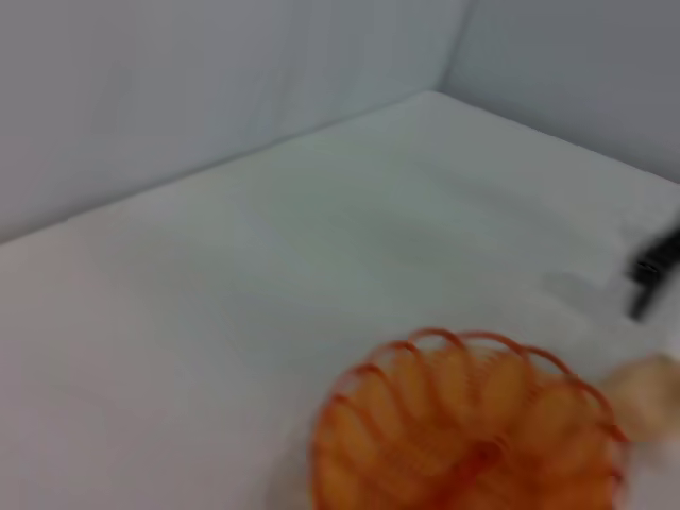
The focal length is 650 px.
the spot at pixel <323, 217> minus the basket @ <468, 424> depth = 17 cm.
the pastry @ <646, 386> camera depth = 39 cm.
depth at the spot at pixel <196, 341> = 36 cm.
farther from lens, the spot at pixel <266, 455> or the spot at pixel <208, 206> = The spot at pixel <208, 206>.
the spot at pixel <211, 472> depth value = 29 cm.
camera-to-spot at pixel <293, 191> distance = 53 cm.
